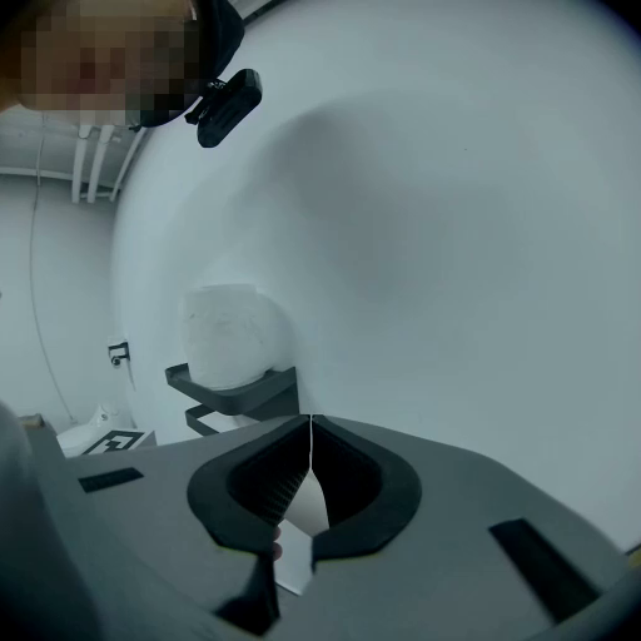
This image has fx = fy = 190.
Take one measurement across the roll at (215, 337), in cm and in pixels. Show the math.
Physical span: about 9.8 cm
Endpoints: (185, 340), (271, 332)
Span in pixels = sqrt((271 - 185)^2 + (340 - 332)^2) = 86 px
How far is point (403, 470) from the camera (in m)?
0.050
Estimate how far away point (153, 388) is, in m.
0.524
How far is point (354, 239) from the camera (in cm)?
17.8
